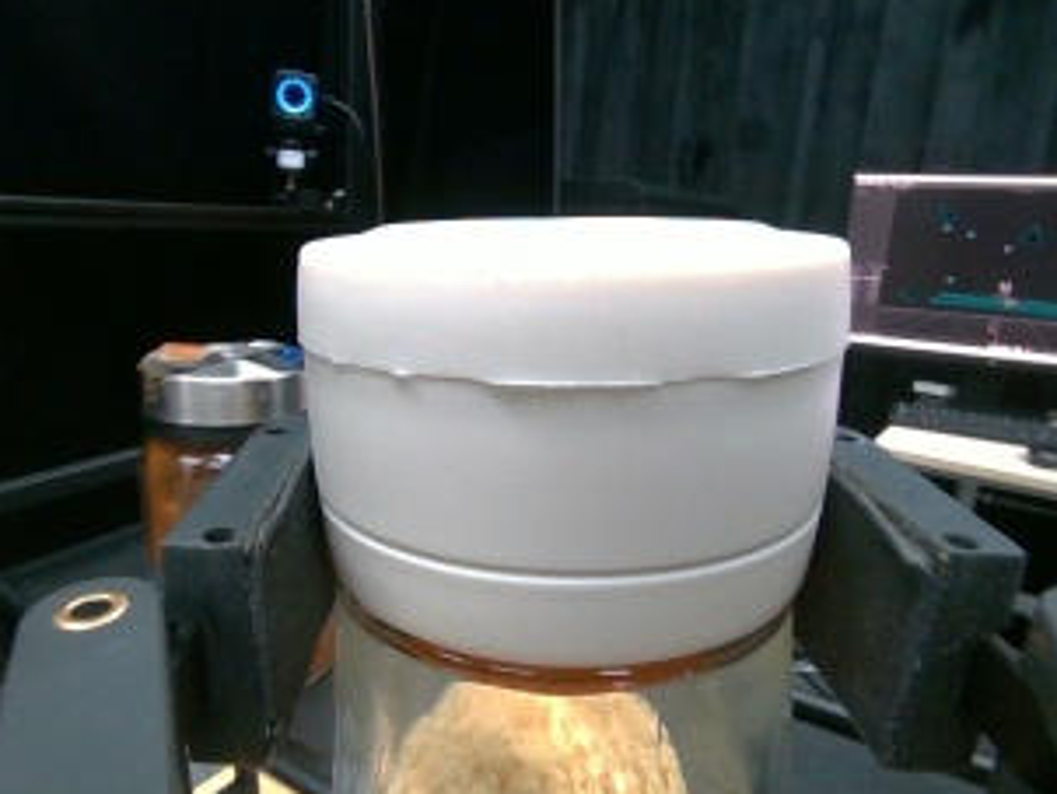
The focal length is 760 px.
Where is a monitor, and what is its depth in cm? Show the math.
Location: (1020, 271)
Endpoints: (1034, 365), (1039, 176)
Size in pixels = √((1039 − 1034)² + (365 − 176)²) = 189 px
True size ≈ 36.5 cm
Depth = focal length × true size ÷ size in pixels = 760 × 36.5 ÷ 189 = 146.8 cm
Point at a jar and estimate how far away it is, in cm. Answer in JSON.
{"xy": [530, 599], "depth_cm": 6.6}
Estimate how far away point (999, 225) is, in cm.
150.4
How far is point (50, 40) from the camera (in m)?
1.00
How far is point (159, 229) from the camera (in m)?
1.16
